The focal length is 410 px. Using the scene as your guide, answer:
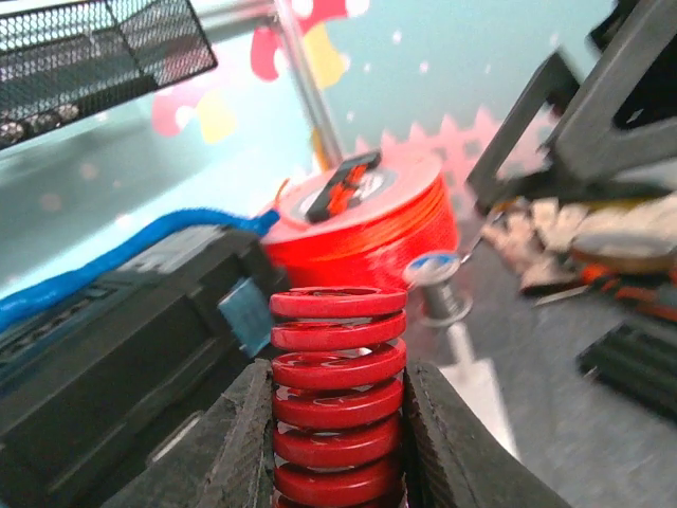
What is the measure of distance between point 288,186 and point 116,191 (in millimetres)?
310

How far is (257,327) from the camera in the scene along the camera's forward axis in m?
0.439

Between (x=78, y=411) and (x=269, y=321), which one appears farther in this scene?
(x=269, y=321)

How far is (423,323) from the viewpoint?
1.615 feet

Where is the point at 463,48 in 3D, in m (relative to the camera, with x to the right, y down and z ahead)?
(0.180, -0.319, 0.620)

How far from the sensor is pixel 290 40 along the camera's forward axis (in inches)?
29.65

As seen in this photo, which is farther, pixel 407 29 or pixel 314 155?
pixel 314 155

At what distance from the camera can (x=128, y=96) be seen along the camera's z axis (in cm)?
41.5

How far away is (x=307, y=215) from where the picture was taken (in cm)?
56.5

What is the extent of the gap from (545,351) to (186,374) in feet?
1.107

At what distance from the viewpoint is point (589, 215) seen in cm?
53.4

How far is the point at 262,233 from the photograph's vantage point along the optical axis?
0.570 m

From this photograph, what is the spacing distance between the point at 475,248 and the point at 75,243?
1.757ft

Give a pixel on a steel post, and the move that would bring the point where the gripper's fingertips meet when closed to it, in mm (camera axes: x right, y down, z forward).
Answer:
[437, 286], offset (103, -3, 369)

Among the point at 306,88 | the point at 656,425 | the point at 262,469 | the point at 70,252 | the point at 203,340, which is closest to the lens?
the point at 262,469

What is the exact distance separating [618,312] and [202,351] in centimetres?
40.4

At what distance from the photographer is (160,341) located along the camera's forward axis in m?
0.367

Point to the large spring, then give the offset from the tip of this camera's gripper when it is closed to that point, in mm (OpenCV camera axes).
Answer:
(336,391), offset (-2, -6, -10)

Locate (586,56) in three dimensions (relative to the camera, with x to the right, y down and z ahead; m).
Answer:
(0.323, -0.270, 0.544)
